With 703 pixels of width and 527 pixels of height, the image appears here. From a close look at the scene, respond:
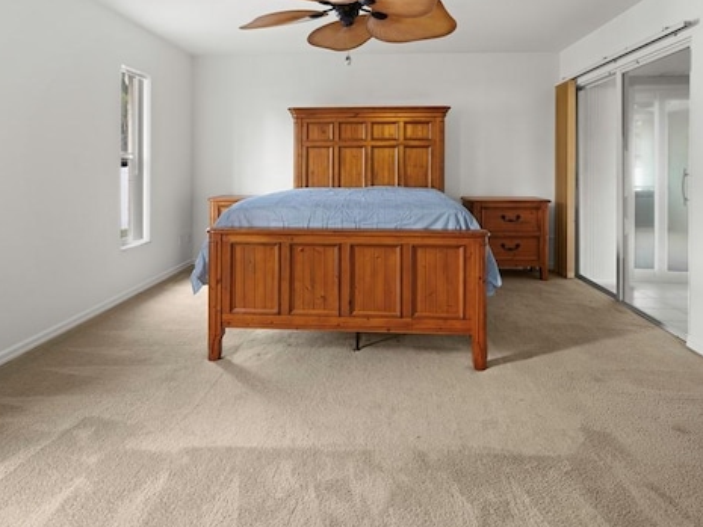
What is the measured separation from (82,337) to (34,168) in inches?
44.1

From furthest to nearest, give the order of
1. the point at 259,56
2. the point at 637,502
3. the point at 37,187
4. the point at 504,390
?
the point at 259,56
the point at 37,187
the point at 504,390
the point at 637,502

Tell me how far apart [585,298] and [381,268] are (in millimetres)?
2476

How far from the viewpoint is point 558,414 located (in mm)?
2222

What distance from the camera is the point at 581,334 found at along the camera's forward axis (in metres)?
3.39

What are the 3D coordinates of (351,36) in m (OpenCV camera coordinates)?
(0.00, -1.38, 2.96)

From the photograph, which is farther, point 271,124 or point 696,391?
point 271,124

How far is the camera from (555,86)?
17.9ft

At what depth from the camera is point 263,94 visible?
5.74 m

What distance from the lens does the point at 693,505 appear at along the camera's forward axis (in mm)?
1590

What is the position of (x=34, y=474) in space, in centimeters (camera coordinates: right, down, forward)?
(-110, 73, 177)

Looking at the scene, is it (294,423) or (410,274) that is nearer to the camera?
(294,423)

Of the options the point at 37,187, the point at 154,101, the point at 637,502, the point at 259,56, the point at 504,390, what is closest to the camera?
the point at 637,502

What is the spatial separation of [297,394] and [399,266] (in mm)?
909

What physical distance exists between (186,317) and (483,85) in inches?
160

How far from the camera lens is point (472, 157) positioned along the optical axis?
223 inches

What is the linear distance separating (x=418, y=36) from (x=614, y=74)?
7.81ft

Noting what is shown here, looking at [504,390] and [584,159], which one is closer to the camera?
[504,390]

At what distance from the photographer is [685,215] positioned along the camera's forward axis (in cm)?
496

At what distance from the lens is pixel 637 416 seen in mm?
2202

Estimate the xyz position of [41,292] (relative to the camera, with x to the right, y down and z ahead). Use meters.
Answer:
(-1.98, 0.18, 3.21)

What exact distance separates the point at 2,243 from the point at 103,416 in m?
1.34

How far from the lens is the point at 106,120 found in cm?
387
